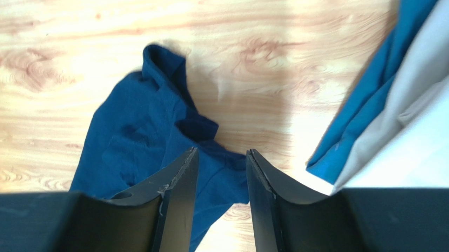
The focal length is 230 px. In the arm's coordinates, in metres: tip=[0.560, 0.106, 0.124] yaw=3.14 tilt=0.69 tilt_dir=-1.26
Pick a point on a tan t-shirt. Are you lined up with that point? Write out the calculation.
Tan t-shirt: pixel (416, 105)
Spot straight below the gripper: (245, 120)
Error right in the picture ≈ 0.132 m
Error up in the picture ≈ 0.026 m
Picture right, in the arm's axes = (cos(yaw), sin(yaw)) = (cos(3.14), sin(3.14)) = (-1.000, 0.002)
Picture up, in the arm's axes = (-sin(yaw), cos(yaw)) = (-0.002, -1.000)
Move = error right × picture right + error up × picture up = 0.132 × (-1.000, 0.002) + 0.026 × (-0.002, -1.000) = (-0.132, -0.026) m
Target = tip + move = (0.560, 0.106) + (-0.132, -0.026) = (0.428, 0.080) m
Distance to move = √((-0.132)² + (-0.026)²) = 0.135 m
Lined up (within 0.02 m)? 0.135 ≥ 0.02, so no
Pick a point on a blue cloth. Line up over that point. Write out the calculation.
Blue cloth: pixel (363, 105)
Spot straight below the gripper: (245, 120)
Error right in the picture ≈ 0.107 m
Error up in the picture ≈ 0.022 m
Picture right, in the arm's axes = (cos(yaw), sin(yaw)) = (cos(3.14), sin(3.14)) = (-1.000, 0.002)
Picture up, in the arm's axes = (-sin(yaw), cos(yaw)) = (-0.002, -1.000)
Move = error right × picture right + error up × picture up = 0.107 × (-1.000, 0.002) + 0.022 × (-0.002, -1.000) = (-0.107, -0.022) m
Target = tip + move = (0.560, 0.106) + (-0.107, -0.022) = (0.453, 0.084) m
Distance to move = √((-0.107)² + (-0.022)²) = 0.109 m
Lined up to begin with (within 0.02 m)? 0.109 ≥ 0.02, so no
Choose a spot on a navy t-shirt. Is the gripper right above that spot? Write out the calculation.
Navy t-shirt: pixel (132, 131)
Spot straight below the gripper: (245, 120)
Error right in the picture ≈ -0.144 m
Error up in the picture ≈ -0.021 m
Picture right, in the arm's axes = (cos(yaw), sin(yaw)) = (cos(3.14), sin(3.14)) = (-1.000, 0.002)
Picture up, in the arm's axes = (-sin(yaw), cos(yaw)) = (-0.002, -1.000)
Move = error right × picture right + error up × picture up = -0.144 × (-1.000, 0.002) + (-0.021) × (-0.002, -1.000) = (0.144, 0.021) m
Target = tip + move = (0.560, 0.106) + (0.144, 0.021) = (0.704, 0.127) m
Distance to move = √(0.144² + 0.021²) = 0.146 m
Lined up (within 0.02 m)? 0.146 ≥ 0.02, so no
